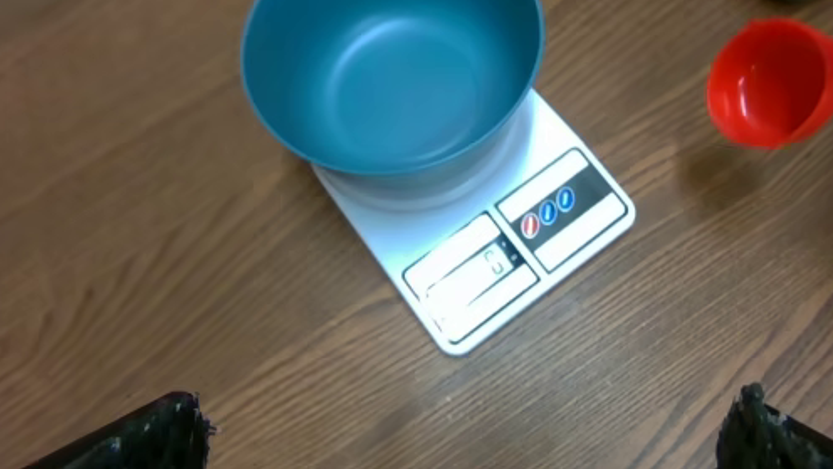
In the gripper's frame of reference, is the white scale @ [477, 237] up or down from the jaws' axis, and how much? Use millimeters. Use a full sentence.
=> For the arm to point straight at the white scale @ [477, 237], its up/down shift in the tool frame is 82 mm down.
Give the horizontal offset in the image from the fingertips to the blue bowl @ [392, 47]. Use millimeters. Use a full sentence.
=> Centering the tool tip on the blue bowl @ [392, 47] calls for a sideways translation of 53 mm to the left.
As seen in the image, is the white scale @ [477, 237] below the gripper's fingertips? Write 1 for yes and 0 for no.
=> 0.
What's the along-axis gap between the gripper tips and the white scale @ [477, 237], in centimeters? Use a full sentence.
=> Measured along the approach axis, the fingertips are short of the white scale @ [477, 237] by 23.5 cm.
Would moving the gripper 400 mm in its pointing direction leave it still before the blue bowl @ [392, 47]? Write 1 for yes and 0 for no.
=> 0
